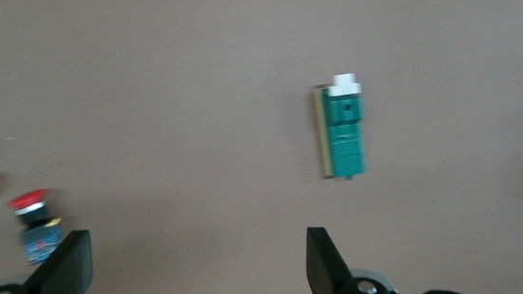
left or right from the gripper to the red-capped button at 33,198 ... left
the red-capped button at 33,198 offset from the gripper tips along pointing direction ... 248 mm
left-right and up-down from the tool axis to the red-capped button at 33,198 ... 209 mm left and 74 mm down
